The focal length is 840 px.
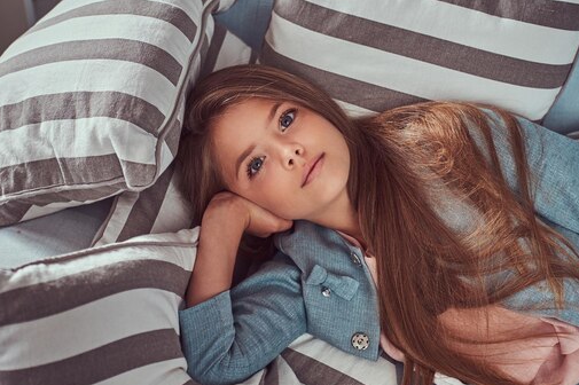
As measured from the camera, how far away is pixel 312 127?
1.20 meters

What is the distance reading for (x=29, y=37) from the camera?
1.25 metres

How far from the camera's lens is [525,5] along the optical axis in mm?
1253

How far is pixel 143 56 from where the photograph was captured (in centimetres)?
113

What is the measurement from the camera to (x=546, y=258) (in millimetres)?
1168

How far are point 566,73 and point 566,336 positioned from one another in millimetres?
395

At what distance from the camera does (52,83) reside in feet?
3.74

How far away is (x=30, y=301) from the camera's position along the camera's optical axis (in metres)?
0.88

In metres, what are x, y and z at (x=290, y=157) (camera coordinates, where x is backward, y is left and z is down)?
(-1.17, 0.00, -0.05)

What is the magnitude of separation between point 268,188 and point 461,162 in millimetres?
281

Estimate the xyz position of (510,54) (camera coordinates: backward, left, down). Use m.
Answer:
(-1.25, -0.33, -0.21)

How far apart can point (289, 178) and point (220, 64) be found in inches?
11.5

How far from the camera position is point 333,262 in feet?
3.98

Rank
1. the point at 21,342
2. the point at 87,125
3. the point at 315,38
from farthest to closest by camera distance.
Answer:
the point at 315,38, the point at 87,125, the point at 21,342

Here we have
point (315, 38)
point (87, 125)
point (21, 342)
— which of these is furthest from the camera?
point (315, 38)

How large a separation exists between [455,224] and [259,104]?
13.1 inches

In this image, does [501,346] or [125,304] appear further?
[501,346]

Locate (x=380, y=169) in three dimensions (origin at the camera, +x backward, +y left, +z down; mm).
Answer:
(-1254, -136, -35)

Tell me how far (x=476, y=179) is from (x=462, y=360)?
0.26m

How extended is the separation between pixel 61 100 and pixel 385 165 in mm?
477

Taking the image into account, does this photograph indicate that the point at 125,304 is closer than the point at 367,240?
Yes

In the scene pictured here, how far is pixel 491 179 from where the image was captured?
3.93 ft

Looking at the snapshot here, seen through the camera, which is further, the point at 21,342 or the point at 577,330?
the point at 577,330
